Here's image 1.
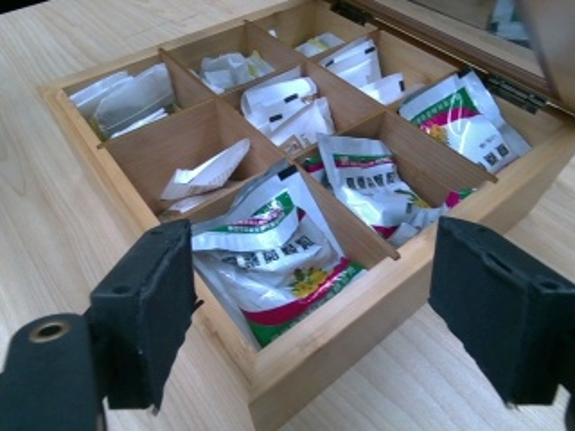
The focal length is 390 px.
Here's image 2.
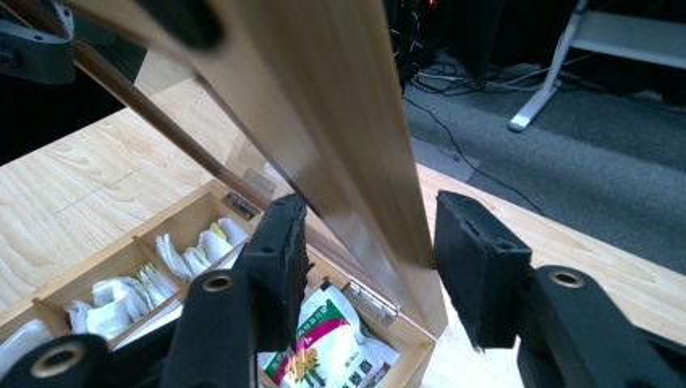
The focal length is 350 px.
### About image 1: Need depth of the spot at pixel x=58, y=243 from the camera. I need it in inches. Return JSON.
{"result_in": 9.9}

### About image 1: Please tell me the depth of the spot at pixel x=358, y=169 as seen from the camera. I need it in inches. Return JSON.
{"result_in": 8.1}

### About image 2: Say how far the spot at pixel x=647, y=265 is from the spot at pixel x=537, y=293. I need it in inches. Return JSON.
{"result_in": 14.0}

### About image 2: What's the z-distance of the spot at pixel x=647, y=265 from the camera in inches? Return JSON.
{"result_in": 12.6}

